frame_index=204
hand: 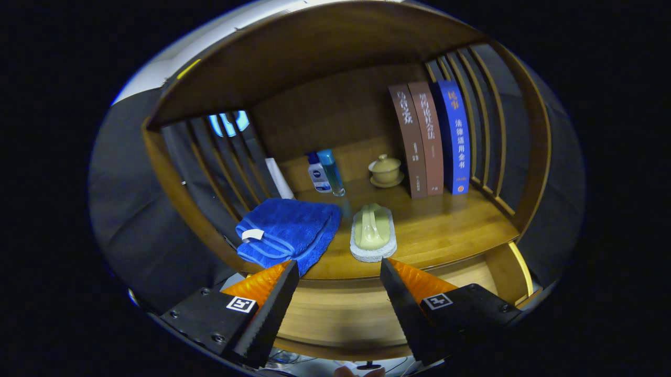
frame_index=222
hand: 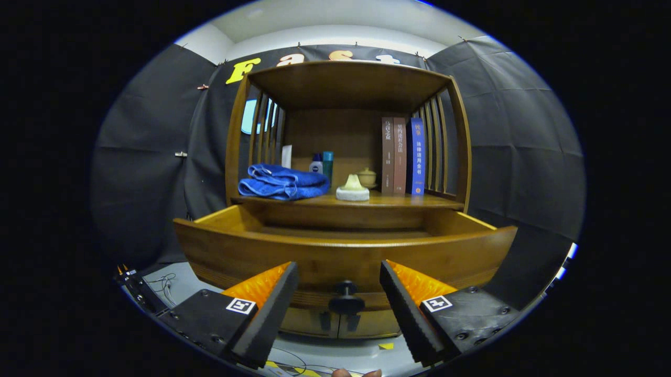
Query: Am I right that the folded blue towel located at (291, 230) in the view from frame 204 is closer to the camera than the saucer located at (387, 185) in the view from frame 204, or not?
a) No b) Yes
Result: b
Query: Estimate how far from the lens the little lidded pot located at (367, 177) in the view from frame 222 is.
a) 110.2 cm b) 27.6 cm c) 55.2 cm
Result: c
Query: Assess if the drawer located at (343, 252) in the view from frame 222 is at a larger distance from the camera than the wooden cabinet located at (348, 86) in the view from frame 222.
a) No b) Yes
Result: a
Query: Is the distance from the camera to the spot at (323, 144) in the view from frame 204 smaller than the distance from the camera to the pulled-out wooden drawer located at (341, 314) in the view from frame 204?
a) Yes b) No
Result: b
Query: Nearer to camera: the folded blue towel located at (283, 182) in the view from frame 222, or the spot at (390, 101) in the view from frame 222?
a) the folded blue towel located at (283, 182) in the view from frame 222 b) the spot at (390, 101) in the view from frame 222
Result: a
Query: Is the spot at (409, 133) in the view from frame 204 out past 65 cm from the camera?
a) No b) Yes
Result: a
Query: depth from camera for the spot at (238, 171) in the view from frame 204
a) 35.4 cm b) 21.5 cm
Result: a
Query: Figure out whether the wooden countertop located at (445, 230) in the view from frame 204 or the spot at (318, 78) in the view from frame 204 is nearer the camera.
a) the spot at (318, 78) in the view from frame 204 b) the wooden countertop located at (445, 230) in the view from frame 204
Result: b
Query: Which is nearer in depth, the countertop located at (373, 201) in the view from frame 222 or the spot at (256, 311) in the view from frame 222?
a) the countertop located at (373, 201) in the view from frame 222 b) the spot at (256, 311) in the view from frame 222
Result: b
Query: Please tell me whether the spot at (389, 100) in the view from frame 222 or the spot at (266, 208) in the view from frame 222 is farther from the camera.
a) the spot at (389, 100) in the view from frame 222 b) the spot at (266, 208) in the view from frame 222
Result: a
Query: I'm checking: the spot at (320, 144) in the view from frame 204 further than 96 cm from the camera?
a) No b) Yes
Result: a
